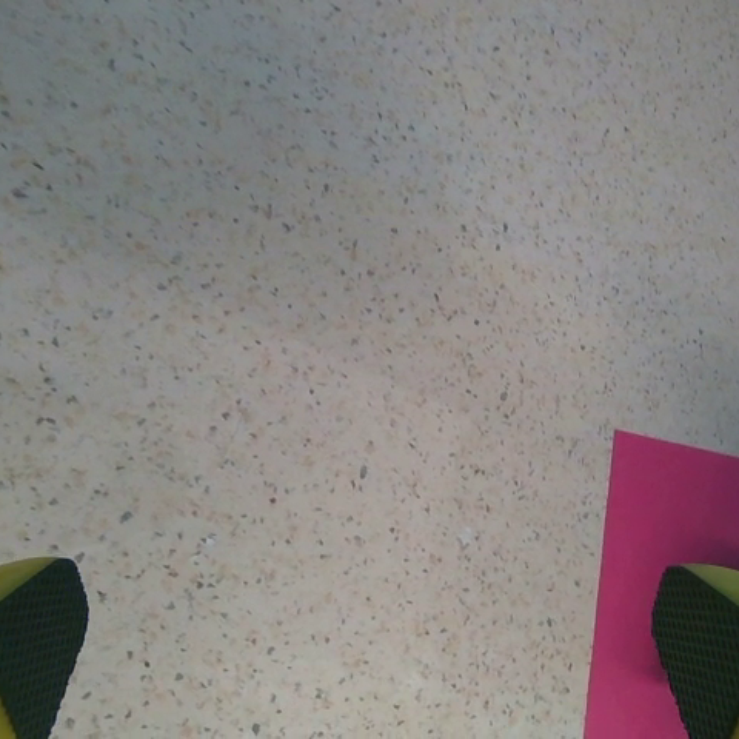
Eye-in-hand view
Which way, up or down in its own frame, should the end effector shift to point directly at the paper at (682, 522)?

Down.

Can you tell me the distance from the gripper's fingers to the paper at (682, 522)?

0.335 meters.

